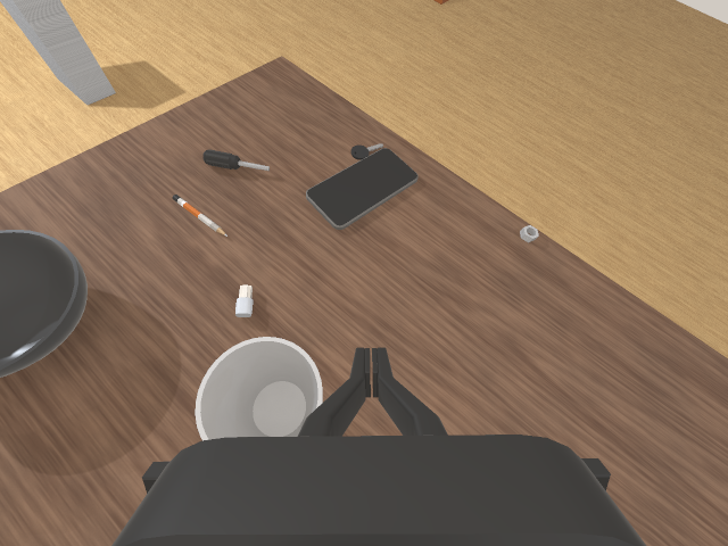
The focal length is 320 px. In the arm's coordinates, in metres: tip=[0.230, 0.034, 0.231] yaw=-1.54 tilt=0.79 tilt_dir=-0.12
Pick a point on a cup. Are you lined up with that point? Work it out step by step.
Cup: pixel (258, 390)
Spot straight below the gripper: (346, 394)
Error right in the picture ≈ -0.082 m
Error up in the picture ≈ 0.003 m
Picture right, in the arm's axes = (cos(yaw), sin(yaw)) = (cos(-1.54), sin(-1.54)) = (0.031, -1.000)
Picture up, in the arm's axes = (-sin(yaw), cos(yaw)) = (1.000, 0.031)
Move = error right × picture right + error up × picture up = -0.082 × (0.031, -1.000) + 0.003 × (1.000, 0.031) = (0.000, 0.082) m
Target = tip + move = (0.230, 0.034) + (0.000, 0.082) = (0.230, 0.116) m
Length of the move = √(0.000² + 0.082²) = 0.082 m
Lined up (within 0.02 m)? 0.082 ≥ 0.02, so no
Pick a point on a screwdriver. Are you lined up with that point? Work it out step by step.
Screwdriver: pixel (228, 160)
Spot straight below the gripper: (346, 394)
Error right in the picture ≈ -0.156 m
Error up in the picture ≈ 0.277 m
Picture right, in the arm's axes = (cos(yaw), sin(yaw)) = (cos(-1.54), sin(-1.54)) = (0.031, -1.000)
Picture up, in the arm's axes = (-sin(yaw), cos(yaw)) = (1.000, 0.031)
Move = error right × picture right + error up × picture up = -0.156 × (0.031, -1.000) + 0.277 × (1.000, 0.031) = (0.272, 0.165) m
Target = tip + move = (0.230, 0.034) + (0.272, 0.165) = (0.502, 0.199) m
Length of the move = √(0.272² + 0.165²) = 0.318 m
Lined up (within 0.02 m)? 0.318 ≥ 0.02, so no
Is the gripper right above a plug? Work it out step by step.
Plug: pixel (245, 302)
Spot straight below the gripper: (346, 394)
Error right in the picture ≈ -0.106 m
Error up in the picture ≈ 0.088 m
Picture right, in the arm's axes = (cos(yaw), sin(yaw)) = (cos(-1.54), sin(-1.54)) = (0.031, -1.000)
Picture up, in the arm's axes = (-sin(yaw), cos(yaw)) = (1.000, 0.031)
Move = error right × picture right + error up × picture up = -0.106 × (0.031, -1.000) + 0.088 × (1.000, 0.031) = (0.085, 0.109) m
Target = tip + move = (0.230, 0.034) + (0.085, 0.109) = (0.315, 0.143) m
Length of the move = √(0.085² + 0.109²) = 0.138 m
Lined up (within 0.02 m)? 0.138 ≥ 0.02, so no
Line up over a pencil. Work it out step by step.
Pencil: pixel (198, 214)
Spot straight below the gripper: (346, 394)
Error right in the picture ≈ -0.178 m
Error up in the picture ≈ 0.199 m
Picture right, in the arm's axes = (cos(yaw), sin(yaw)) = (cos(-1.54), sin(-1.54)) = (0.031, -1.000)
Picture up, in the arm's axes = (-sin(yaw), cos(yaw)) = (1.000, 0.031)
Move = error right × picture right + error up × picture up = -0.178 × (0.031, -1.000) + 0.199 × (1.000, 0.031) = (0.193, 0.184) m
Target = tip + move = (0.230, 0.034) + (0.193, 0.184) = (0.423, 0.218) m
Length of the move = √(0.193² + 0.184²) = 0.267 m
Lined up before moving (within 0.02 m)? 0.267 ≥ 0.02, so no
